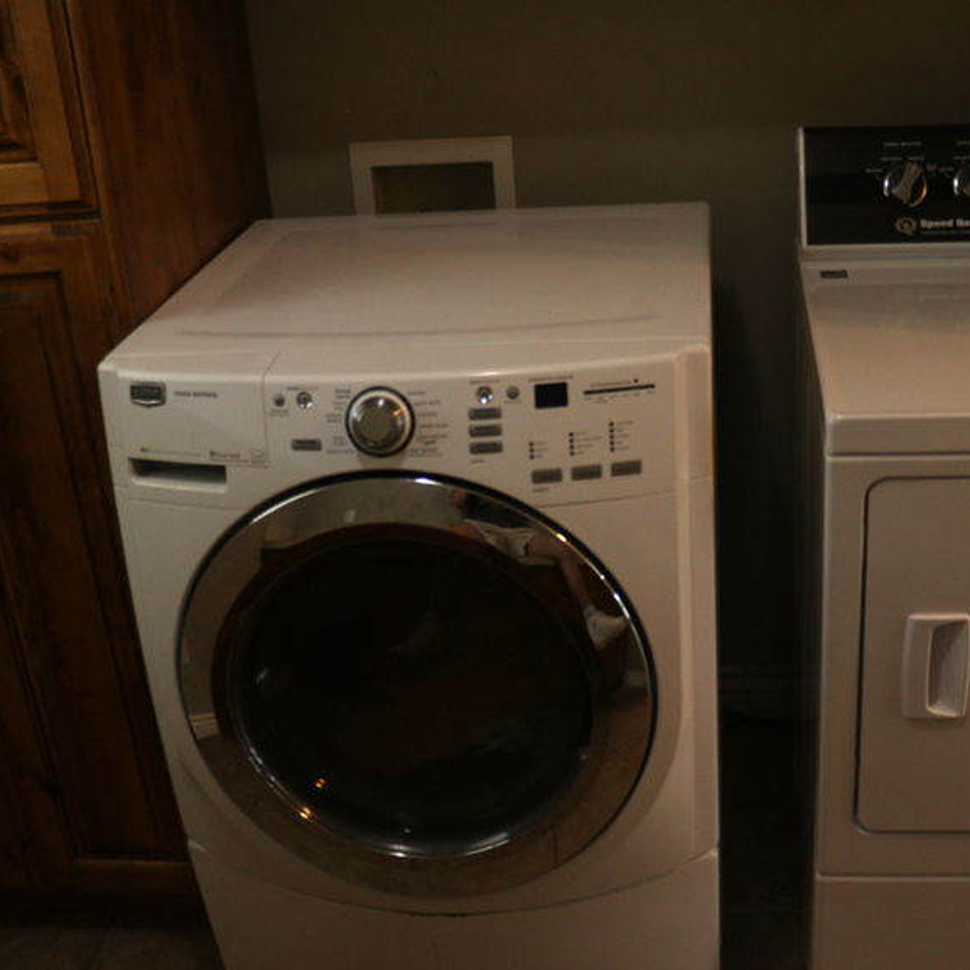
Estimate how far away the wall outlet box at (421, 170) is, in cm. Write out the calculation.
Opposite edges: (351, 180), (514, 172)
Physical span ≈ 24.2 cm
Span in the image = √((514 − 351)² + (180 − 172)²) = 163 px
Focal length ≈ 1290 px
Distance = focal length × physical span / span in the image = 1290 × 24.2 / 163 = 191.5 cm
